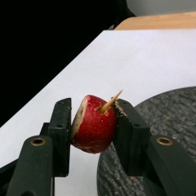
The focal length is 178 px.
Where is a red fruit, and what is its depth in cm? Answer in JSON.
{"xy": [94, 124], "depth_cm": 8.3}
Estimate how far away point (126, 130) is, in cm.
7.7
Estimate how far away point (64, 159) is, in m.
0.07
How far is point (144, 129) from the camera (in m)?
0.07
